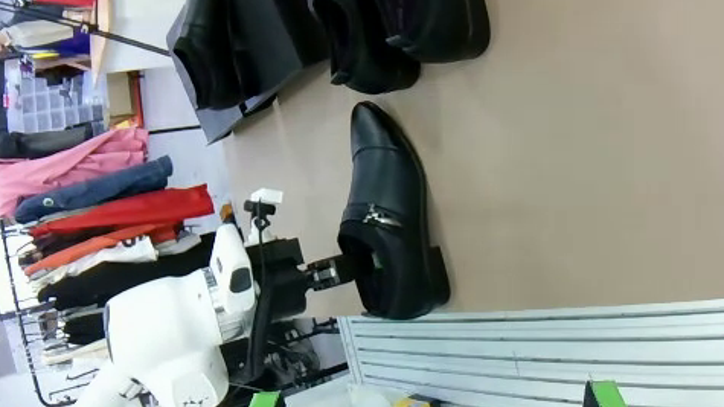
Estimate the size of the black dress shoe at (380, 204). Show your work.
Real span ≈ 26.5 cm
Edge pixels: (358, 104), (406, 317)
Apparent span = √((406 - 358)² + (317 - 104)²) = 218 px
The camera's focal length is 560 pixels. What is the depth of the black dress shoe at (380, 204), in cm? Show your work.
Distance = focal length · real span / apparent span = 560 · 26.5 / 218 = 68.1 cm
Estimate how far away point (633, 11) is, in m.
0.406
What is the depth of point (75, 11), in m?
3.180
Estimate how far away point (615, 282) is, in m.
0.480
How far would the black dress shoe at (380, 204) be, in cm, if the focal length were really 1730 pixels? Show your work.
Distance = focal length · real span / apparent span = 1730 · 26.5 / 218 = 210.3 cm
